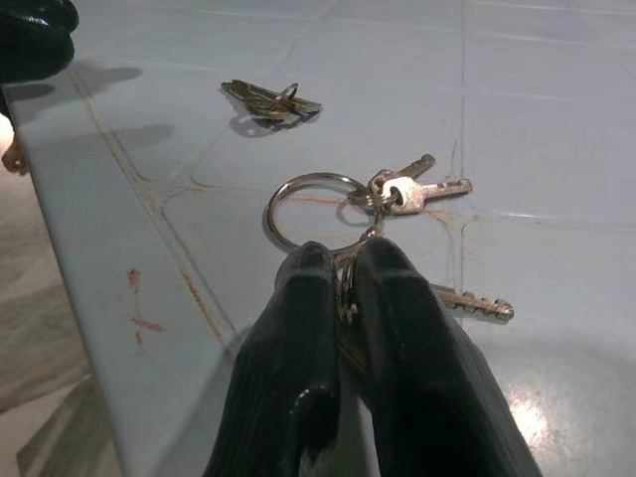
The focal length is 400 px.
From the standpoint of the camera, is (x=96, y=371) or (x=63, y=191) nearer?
(x=96, y=371)

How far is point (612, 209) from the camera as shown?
0.155m

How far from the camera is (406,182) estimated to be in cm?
15.3

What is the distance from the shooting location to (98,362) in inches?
4.05

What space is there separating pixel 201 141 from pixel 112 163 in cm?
3.7

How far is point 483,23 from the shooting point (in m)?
0.321

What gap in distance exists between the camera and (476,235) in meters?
0.141

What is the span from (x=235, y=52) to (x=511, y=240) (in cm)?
19.9

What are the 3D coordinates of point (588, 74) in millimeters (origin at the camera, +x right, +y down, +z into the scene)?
(168, -97, 255)

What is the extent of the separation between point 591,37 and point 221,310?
34.6 cm

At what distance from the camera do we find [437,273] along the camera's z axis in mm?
128

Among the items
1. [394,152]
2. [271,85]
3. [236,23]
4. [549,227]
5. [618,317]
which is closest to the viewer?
[618,317]

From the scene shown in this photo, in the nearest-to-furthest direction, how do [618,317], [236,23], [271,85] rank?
[618,317] < [271,85] < [236,23]

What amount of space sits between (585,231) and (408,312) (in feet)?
0.361

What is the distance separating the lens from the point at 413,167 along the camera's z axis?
0.167 metres

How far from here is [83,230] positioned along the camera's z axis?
0.445ft

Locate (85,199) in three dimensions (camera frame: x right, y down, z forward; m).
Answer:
(-0.085, -0.011, 0.147)

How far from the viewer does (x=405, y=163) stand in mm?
172

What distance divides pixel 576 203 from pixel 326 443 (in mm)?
142

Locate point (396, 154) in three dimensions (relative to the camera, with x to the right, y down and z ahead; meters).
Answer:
(0.033, -0.033, 0.176)

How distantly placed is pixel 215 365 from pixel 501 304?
83 millimetres

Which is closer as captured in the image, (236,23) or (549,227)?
(549,227)
